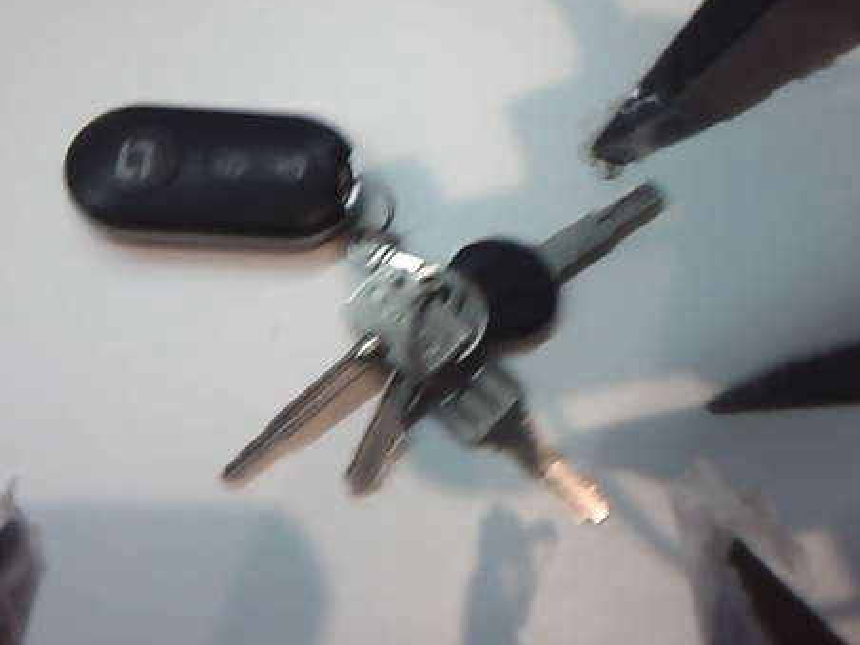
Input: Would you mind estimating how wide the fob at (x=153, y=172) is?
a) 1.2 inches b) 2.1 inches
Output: a
